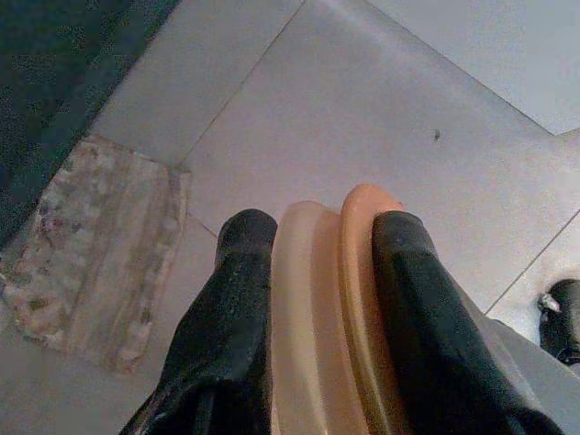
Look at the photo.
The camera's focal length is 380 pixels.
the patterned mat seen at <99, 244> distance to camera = 71 centimeters
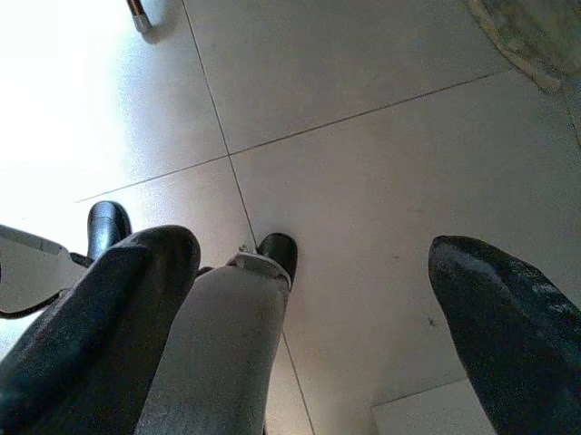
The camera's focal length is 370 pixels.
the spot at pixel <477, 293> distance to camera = 8 centimeters
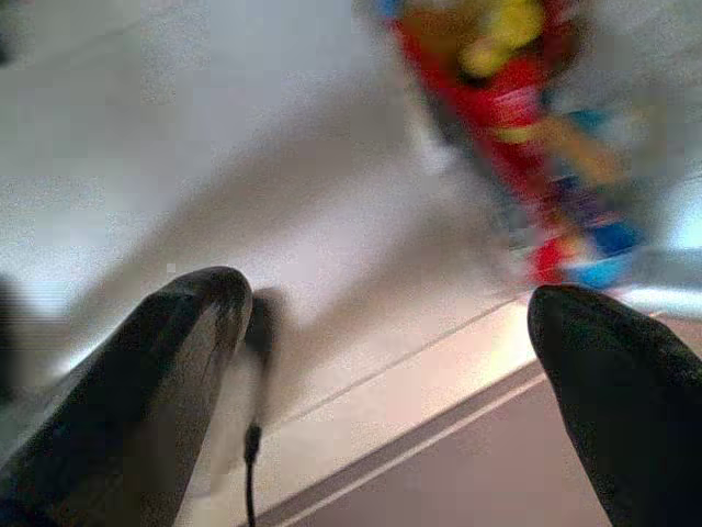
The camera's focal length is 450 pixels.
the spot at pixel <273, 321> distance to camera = 64 centimeters
